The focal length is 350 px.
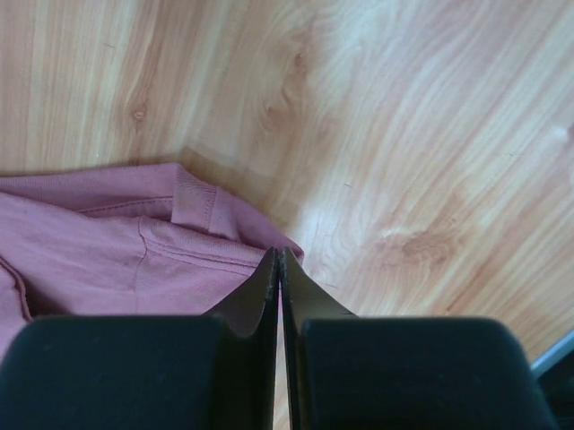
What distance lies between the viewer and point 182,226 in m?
0.17

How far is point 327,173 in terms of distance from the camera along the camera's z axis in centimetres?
15.7

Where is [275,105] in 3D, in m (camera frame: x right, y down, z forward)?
(-0.003, -0.045, 0.143)

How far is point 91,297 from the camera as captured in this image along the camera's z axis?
0.19 m

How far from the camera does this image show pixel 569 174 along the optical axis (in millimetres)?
153

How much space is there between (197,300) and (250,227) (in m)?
0.05

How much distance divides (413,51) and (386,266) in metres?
0.10

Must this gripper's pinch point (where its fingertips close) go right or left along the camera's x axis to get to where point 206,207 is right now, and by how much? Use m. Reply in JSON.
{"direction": "left", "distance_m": 0.035}

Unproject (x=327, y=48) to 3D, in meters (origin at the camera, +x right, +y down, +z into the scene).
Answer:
(0.017, -0.063, 0.133)

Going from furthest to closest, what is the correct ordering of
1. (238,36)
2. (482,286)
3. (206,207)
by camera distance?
(482,286) → (206,207) → (238,36)

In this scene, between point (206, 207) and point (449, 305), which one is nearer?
point (206, 207)

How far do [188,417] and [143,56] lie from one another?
0.463 ft

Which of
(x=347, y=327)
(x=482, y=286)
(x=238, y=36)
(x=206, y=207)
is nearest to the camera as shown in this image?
(x=347, y=327)

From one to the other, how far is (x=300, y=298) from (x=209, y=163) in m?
0.09

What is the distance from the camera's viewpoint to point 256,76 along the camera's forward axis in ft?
0.45

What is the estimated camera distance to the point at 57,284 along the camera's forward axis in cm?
18.5

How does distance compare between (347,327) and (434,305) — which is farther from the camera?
(434,305)

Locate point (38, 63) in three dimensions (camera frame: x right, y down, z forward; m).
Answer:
(-0.099, -0.061, 0.138)

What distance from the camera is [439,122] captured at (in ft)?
0.47

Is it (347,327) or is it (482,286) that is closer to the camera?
(347,327)

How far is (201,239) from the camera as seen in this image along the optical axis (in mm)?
165

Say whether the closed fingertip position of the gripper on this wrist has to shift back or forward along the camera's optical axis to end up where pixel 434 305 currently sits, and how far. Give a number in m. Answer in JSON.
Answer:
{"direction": "forward", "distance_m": 0.042}

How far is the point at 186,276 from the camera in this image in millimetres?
177

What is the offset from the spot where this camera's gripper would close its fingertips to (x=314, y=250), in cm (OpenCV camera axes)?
(1.7, -0.2, 2.7)

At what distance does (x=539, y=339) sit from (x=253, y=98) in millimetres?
211

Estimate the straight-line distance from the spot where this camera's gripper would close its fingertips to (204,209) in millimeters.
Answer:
44

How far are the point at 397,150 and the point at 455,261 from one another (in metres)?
0.07
